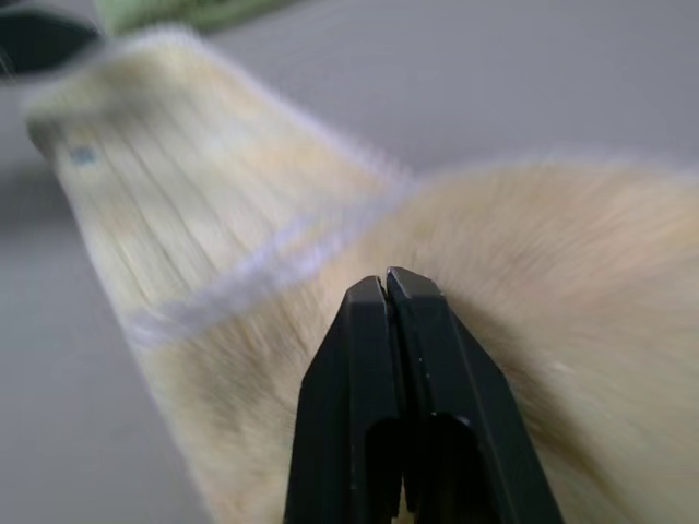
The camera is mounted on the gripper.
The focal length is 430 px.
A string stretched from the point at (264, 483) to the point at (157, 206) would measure 12.7 centimetres.
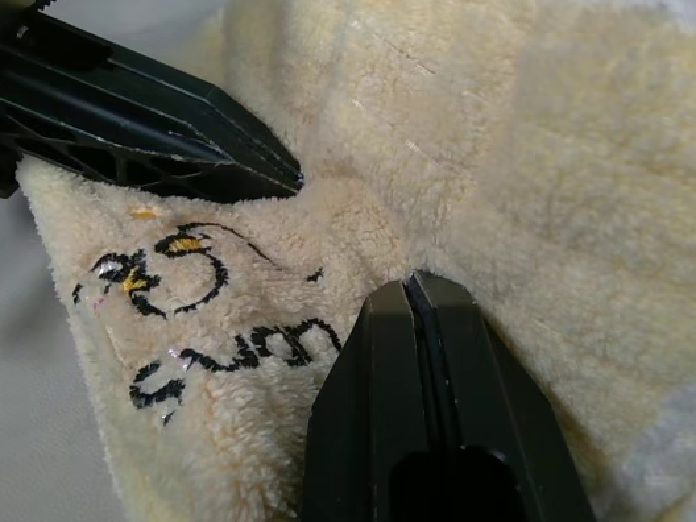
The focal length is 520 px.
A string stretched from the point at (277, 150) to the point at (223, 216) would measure 2.0 centimetres.
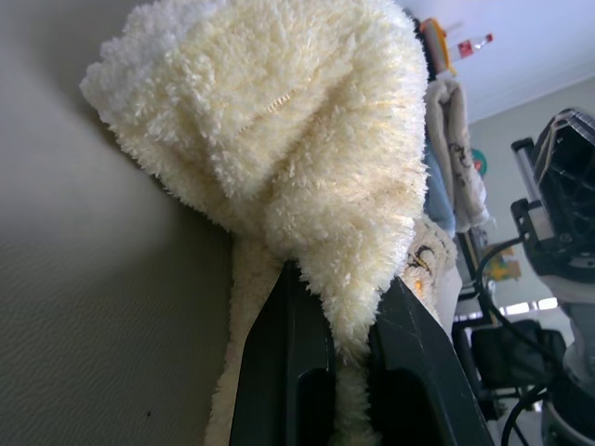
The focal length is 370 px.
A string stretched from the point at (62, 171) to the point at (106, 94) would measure 1.7 centimetres.
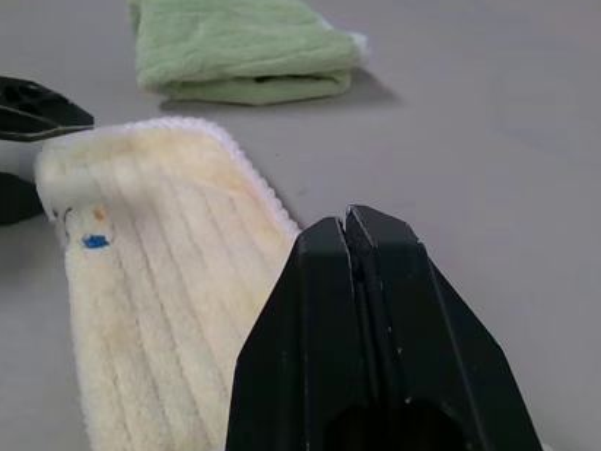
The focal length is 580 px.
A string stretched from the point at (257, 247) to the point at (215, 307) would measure 4.2 centimetres.
